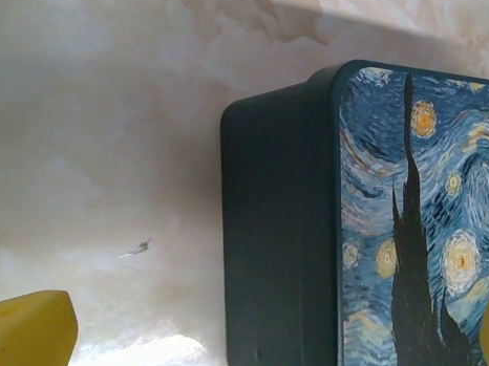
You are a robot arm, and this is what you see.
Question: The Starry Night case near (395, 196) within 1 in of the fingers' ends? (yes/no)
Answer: no

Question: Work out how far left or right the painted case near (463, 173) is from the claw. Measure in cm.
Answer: right 6.7

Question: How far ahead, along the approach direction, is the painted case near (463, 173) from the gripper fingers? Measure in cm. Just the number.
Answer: 6.3

